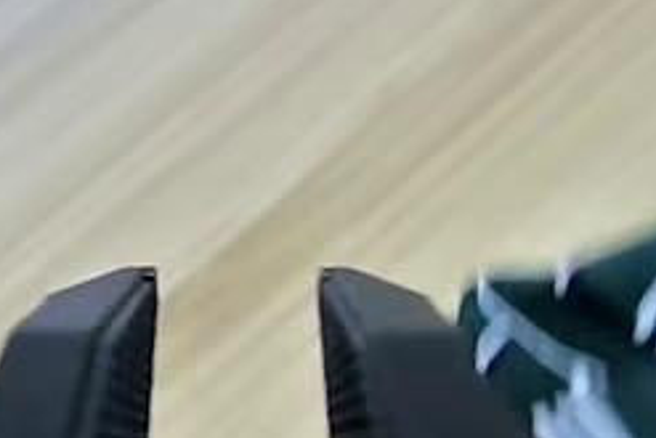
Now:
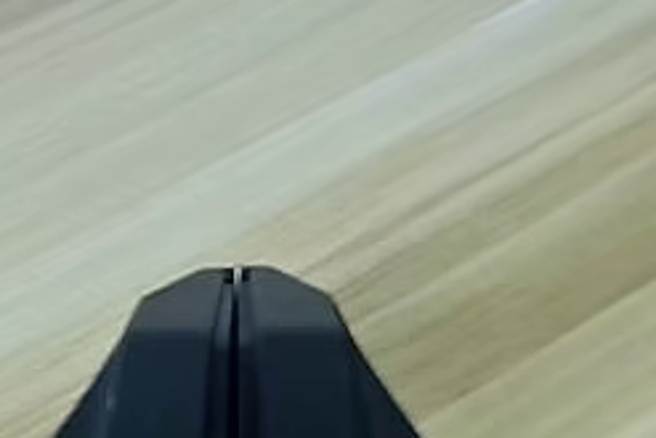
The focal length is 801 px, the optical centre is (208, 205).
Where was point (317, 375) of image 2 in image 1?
on the gripper
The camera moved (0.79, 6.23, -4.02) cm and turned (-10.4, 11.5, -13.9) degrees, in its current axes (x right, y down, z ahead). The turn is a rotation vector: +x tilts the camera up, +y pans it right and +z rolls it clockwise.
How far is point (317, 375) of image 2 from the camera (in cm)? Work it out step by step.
Match in image 1: it moves with the camera, so can't triangulate
Depth by eye ≈ 7.0 cm
